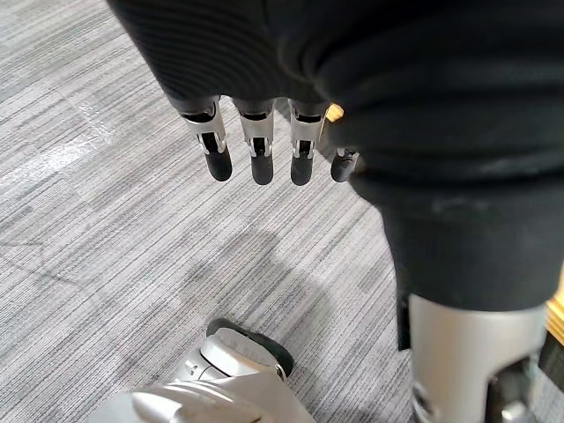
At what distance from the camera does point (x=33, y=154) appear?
Point (x=33, y=154) has a depth from the camera of 54.8 cm.
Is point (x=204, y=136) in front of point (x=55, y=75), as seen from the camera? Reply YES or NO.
YES.
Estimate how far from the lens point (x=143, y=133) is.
The camera is separated from point (x=143, y=133) by 59.9 cm.
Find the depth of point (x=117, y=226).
From the lens, point (x=117, y=226) is about 53.6 cm away.
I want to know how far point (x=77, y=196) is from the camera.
Measured from the camera, point (x=77, y=196) is 53.9 cm away.
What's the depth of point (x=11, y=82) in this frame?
The camera is separated from point (x=11, y=82) by 58.6 cm.
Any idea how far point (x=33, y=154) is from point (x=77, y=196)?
The vector from point (x=33, y=154) to point (x=77, y=196) has a length of 13.6 cm.
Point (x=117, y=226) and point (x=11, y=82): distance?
Taking depth into account, point (x=117, y=226) and point (x=11, y=82) are 43.3 cm apart.
